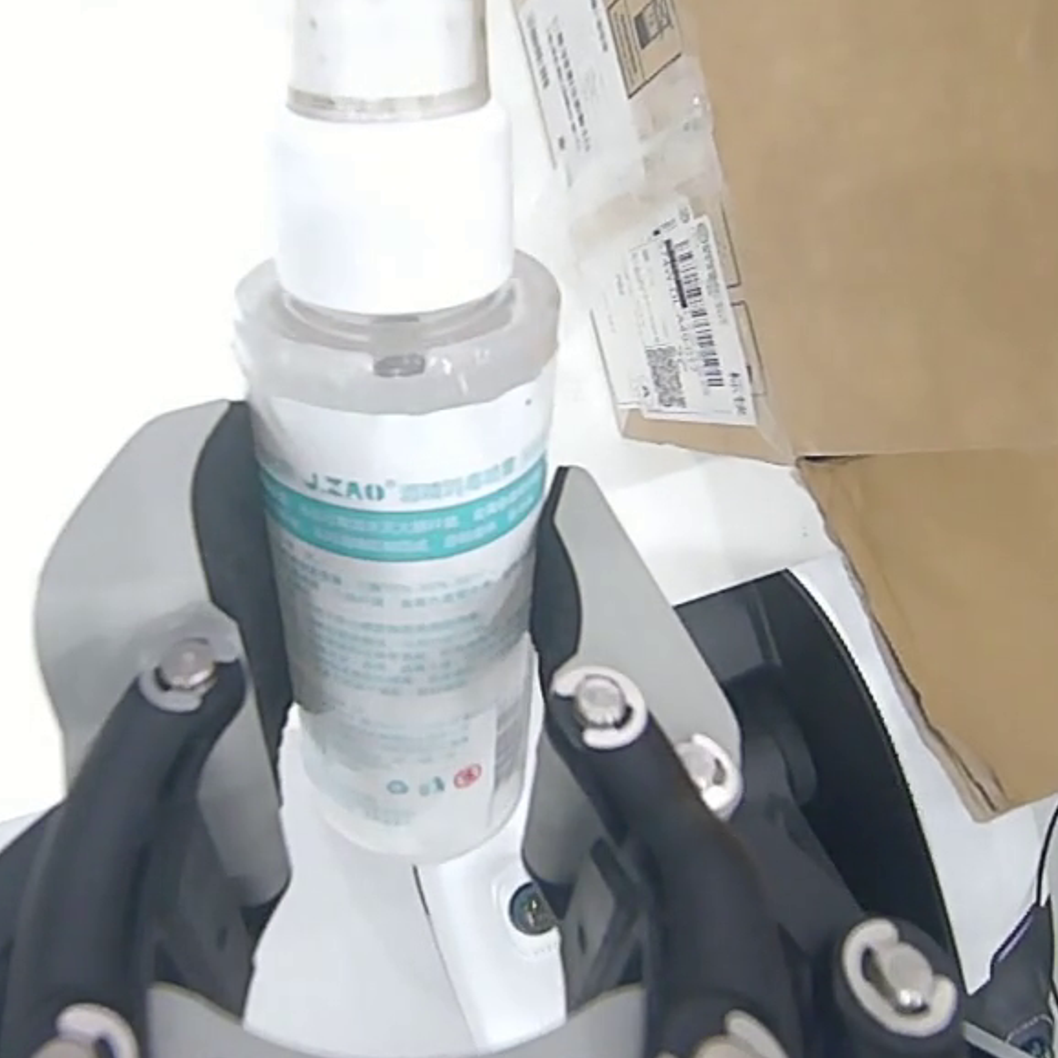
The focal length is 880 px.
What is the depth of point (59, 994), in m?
0.064
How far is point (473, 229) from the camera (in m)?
0.094
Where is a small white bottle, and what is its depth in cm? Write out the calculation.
Pixel: (394, 339)
Edges: (240, 314), (557, 314)
Size in the image = 557 − 240 = 317 px
Real size ≈ 3.7 cm
Depth = focal length × real size ÷ size in the image = 880 × 3.7 ÷ 317 = 10.3 cm
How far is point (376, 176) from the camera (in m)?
0.088
